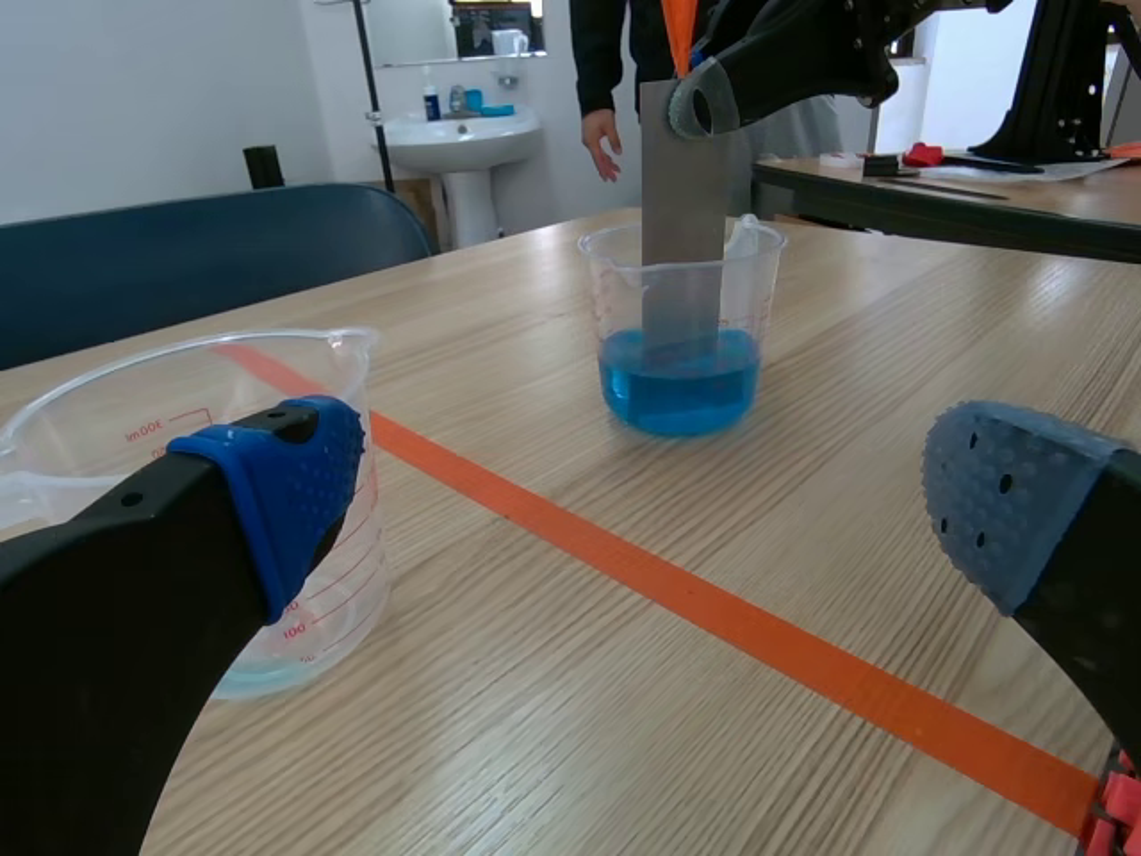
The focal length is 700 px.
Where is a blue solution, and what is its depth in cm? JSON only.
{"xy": [680, 396], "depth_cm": 32.0}
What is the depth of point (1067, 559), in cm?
8.0
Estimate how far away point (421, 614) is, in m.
0.235
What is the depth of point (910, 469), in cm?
30.0
